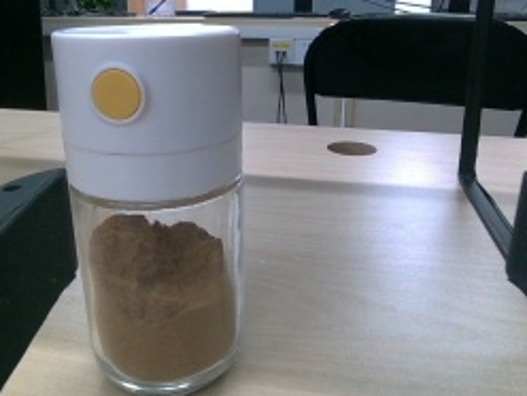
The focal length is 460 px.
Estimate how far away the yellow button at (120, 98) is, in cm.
12.4
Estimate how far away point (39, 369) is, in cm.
18.3
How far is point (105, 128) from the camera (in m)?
0.131
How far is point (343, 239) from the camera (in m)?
0.287
